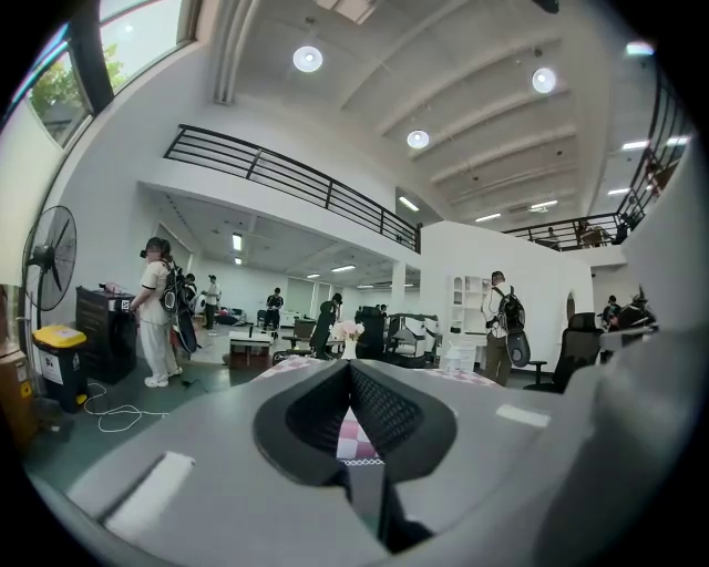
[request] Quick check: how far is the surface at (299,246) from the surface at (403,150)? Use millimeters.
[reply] 4376 millimeters
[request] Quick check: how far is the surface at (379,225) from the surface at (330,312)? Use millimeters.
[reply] 2853 millimeters
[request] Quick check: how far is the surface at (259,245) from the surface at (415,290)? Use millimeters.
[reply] 4895 millimeters
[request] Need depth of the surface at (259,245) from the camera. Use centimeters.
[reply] 419.0 centimeters
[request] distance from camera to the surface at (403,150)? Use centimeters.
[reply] 430.0 centimeters
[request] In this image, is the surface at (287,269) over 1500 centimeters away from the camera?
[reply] nope
